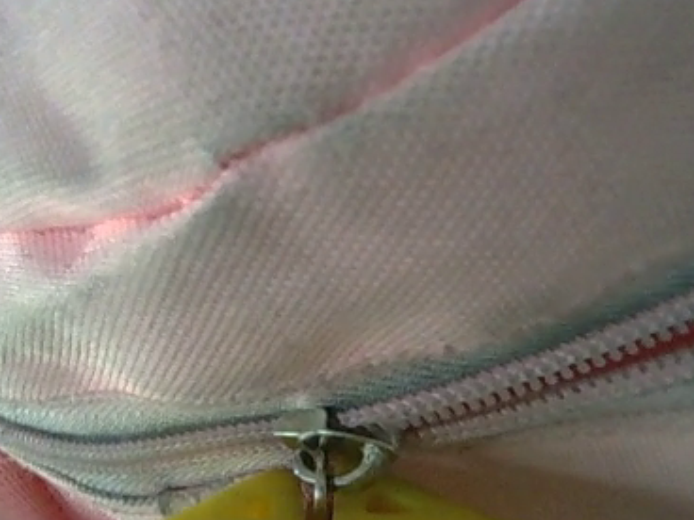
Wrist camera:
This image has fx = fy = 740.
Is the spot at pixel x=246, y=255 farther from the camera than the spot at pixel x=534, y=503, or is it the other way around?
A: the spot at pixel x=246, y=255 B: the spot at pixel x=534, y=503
B
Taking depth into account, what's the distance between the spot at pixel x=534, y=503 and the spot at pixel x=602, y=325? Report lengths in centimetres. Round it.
3 centimetres
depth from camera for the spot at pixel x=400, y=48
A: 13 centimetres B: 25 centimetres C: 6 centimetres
C
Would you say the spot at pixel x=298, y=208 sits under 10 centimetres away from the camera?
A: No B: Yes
B
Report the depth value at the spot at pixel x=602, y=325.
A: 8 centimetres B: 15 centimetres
A
